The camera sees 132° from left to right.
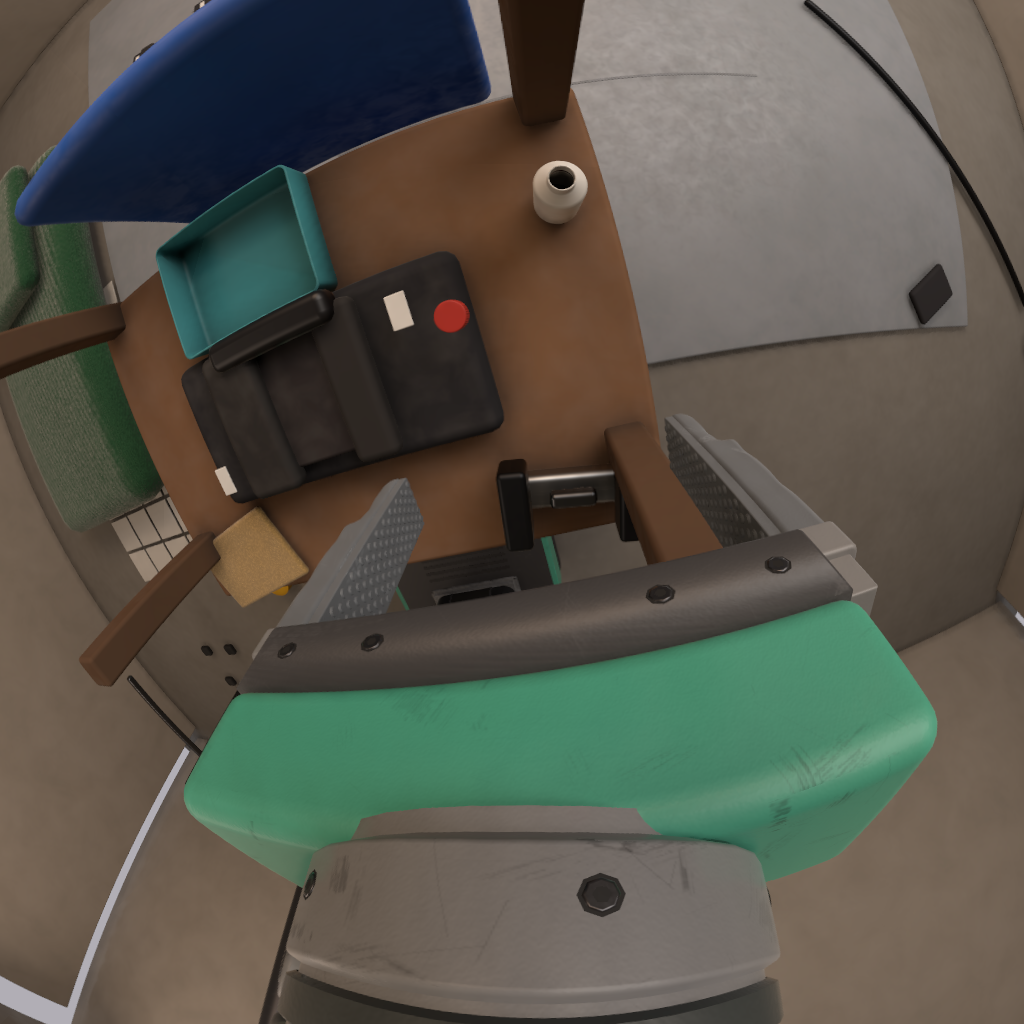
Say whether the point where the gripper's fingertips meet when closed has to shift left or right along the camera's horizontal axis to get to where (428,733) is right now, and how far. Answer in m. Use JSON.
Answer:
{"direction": "left", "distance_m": 0.022}

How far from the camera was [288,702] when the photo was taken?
0.064m

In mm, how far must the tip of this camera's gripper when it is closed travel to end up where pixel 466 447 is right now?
315

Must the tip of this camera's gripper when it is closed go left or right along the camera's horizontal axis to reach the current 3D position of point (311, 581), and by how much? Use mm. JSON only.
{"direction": "left", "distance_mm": 73}

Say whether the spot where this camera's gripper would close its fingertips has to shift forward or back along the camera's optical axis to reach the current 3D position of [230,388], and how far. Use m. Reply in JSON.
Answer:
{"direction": "forward", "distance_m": 0.214}

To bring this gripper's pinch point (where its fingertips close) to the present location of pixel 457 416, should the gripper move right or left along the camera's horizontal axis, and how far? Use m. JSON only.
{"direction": "left", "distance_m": 0.066}

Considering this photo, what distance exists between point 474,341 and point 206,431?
0.353 metres

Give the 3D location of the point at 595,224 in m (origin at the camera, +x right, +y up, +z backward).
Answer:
(0.082, 0.282, -0.367)

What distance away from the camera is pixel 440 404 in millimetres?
431

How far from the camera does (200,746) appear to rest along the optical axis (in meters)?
2.360

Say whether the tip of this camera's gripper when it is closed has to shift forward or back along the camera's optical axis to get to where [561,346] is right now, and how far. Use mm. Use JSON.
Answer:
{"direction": "forward", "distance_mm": 246}

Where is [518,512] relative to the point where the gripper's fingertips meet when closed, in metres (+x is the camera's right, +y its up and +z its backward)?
(-0.005, -0.017, -0.256)

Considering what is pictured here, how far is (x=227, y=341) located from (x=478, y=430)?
284 mm

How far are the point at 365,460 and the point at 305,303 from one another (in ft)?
0.562

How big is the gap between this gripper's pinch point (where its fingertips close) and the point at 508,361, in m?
0.292

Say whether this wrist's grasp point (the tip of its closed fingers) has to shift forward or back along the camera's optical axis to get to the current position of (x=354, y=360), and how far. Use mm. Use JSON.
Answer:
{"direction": "forward", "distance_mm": 203}

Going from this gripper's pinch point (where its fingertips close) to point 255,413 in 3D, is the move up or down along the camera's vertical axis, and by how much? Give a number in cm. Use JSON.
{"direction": "up", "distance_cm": 8.9}

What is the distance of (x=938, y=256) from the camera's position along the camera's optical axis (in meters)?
0.810

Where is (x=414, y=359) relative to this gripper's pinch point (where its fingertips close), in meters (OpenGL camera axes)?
(-0.107, 0.133, -0.226)

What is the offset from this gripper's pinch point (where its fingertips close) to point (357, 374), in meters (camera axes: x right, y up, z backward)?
(-0.159, 0.115, -0.210)
